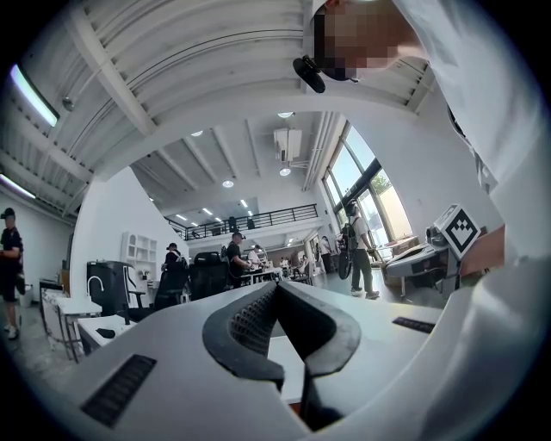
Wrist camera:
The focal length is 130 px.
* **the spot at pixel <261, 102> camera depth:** 4 ft
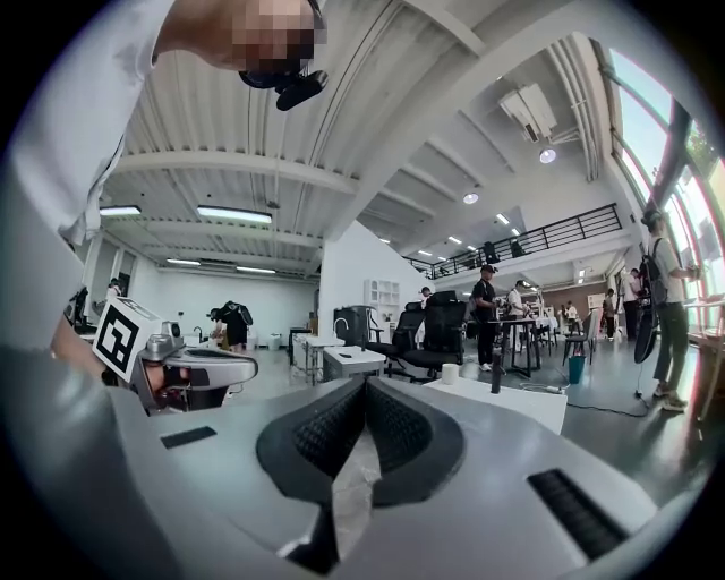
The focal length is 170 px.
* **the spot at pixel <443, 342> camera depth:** 6 ft
